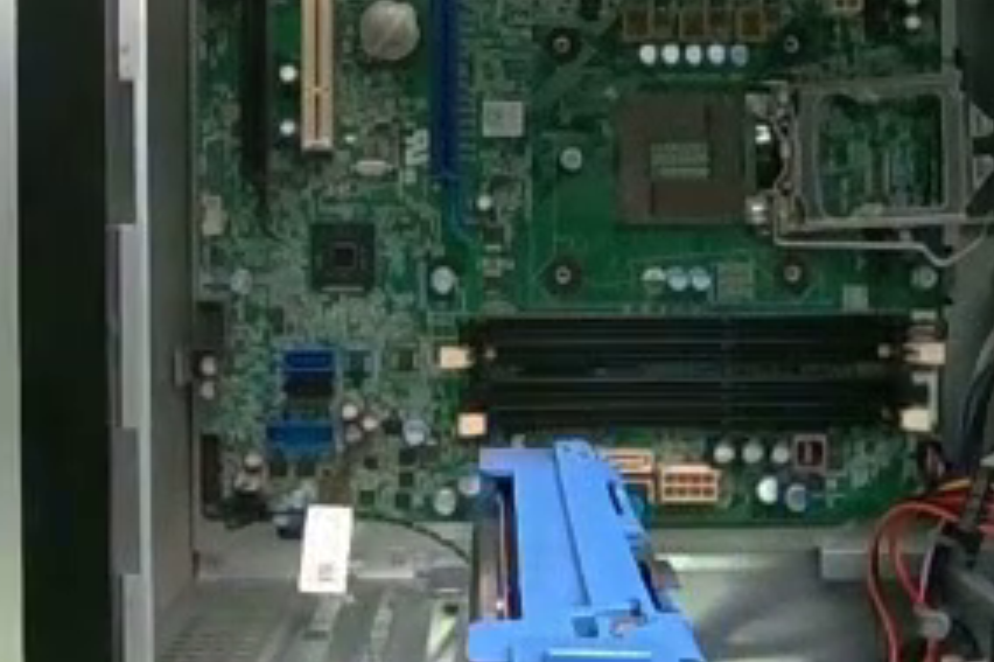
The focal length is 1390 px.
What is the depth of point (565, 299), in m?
0.45
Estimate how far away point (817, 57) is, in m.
0.45
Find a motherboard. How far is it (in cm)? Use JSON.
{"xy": [586, 131], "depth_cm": 45.4}
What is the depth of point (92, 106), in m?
0.30
